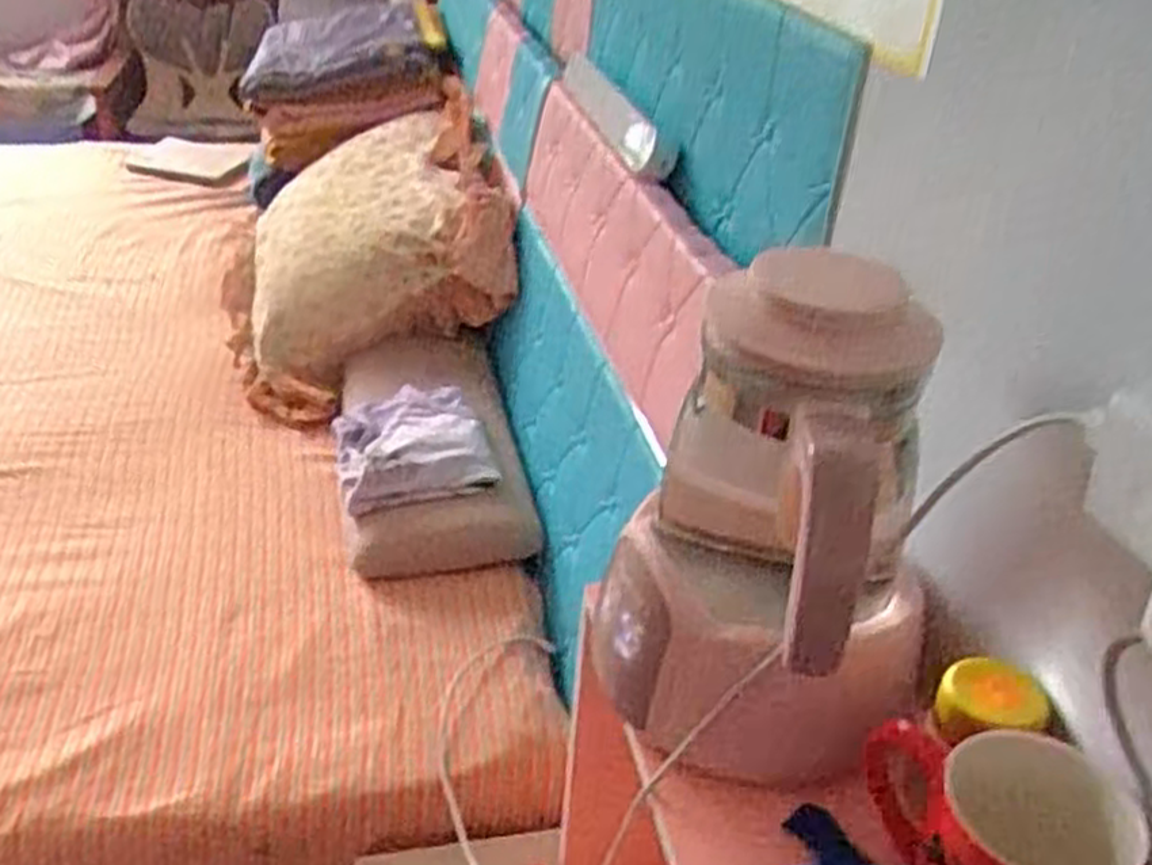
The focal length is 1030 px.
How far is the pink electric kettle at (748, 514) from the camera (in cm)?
52.7
